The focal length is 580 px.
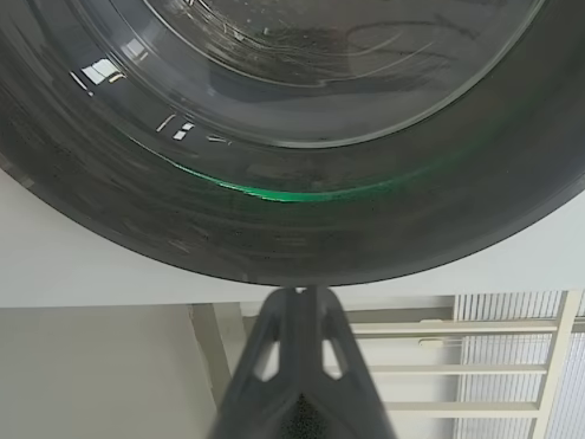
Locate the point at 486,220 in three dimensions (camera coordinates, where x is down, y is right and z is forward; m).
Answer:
(0.001, 0.126, 0.367)

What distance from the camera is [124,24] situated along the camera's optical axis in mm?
383

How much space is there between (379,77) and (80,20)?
201 millimetres

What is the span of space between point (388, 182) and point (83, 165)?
7.90 inches

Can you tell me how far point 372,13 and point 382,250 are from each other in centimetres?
16.0

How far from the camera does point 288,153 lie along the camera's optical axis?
0.388 meters

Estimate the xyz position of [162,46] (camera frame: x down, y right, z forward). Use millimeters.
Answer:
(-119, -88, 394)

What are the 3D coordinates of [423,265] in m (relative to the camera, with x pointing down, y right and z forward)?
(0.032, 0.092, 0.396)

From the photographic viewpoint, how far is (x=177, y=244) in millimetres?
404

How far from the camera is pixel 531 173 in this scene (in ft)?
1.147

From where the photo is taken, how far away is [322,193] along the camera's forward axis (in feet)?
1.271

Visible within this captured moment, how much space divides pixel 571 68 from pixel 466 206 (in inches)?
4.04

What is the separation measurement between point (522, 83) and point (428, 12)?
0.078 meters

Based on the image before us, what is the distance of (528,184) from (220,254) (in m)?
0.210

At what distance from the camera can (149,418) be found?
130.1 centimetres

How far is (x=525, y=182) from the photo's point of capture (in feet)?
1.158

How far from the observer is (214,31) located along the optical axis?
1.304 ft

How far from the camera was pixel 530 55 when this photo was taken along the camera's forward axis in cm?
34.0
